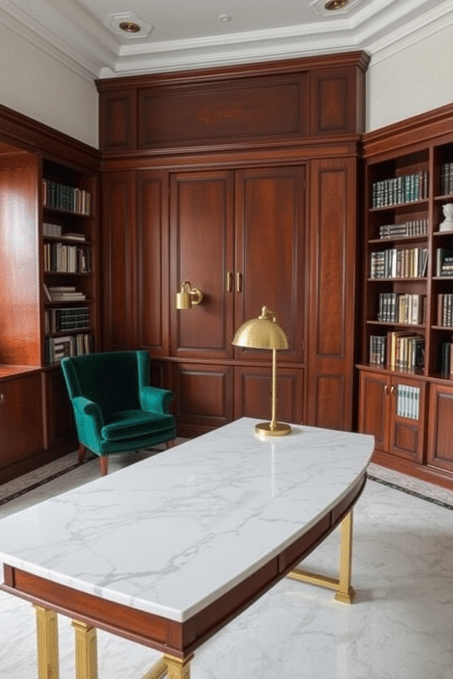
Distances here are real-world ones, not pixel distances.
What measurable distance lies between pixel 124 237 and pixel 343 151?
1986mm

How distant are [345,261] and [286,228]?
0.56m

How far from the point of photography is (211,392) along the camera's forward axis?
4.75 metres

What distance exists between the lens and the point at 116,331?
16.1 ft

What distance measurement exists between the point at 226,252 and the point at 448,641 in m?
3.27

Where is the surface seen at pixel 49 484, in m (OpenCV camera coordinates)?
(-1.22, 1.00, 3.76)

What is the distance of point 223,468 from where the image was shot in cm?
199

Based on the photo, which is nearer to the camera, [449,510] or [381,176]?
[449,510]

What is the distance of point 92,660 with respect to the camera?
4.48 ft

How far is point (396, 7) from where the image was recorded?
12.1ft

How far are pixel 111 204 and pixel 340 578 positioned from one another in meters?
3.68

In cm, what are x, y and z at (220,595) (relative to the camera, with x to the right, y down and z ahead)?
(-1, 57, 121)

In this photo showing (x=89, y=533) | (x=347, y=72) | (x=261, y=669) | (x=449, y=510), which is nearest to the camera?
(x=89, y=533)

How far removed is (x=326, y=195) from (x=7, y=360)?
9.23ft

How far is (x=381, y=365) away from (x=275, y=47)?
104 inches

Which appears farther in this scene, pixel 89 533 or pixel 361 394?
pixel 361 394

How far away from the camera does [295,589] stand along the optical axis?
242 centimetres

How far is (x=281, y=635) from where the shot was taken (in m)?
2.10

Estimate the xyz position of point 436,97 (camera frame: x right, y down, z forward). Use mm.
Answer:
(1467, -1687, 3793)

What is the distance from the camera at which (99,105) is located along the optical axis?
479 centimetres

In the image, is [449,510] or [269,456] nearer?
[269,456]

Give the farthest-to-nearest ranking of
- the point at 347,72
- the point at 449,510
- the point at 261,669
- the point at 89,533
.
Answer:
the point at 347,72
the point at 449,510
the point at 261,669
the point at 89,533

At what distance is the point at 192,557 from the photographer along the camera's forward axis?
1.33 m
